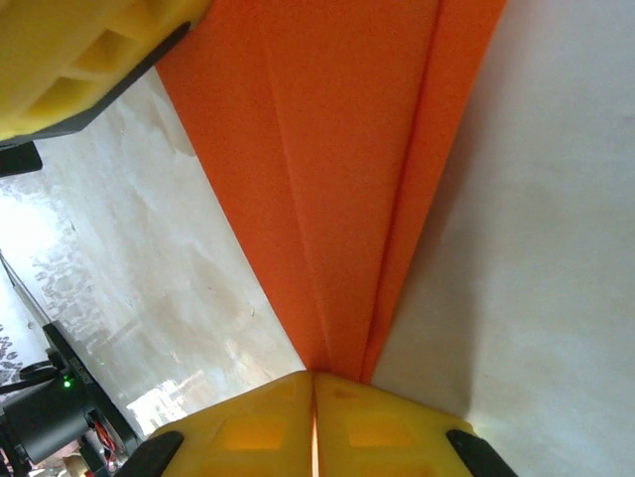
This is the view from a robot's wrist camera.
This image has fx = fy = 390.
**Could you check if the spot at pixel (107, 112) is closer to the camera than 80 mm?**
Nope.

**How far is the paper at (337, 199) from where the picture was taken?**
Roughly 67 mm.

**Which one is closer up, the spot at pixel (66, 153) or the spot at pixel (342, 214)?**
The spot at pixel (342, 214).

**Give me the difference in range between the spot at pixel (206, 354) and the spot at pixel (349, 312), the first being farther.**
Roughly 63 mm.

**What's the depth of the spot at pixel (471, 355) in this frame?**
Roughly 60 mm.

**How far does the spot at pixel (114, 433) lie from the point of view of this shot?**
Roughly 349 mm.

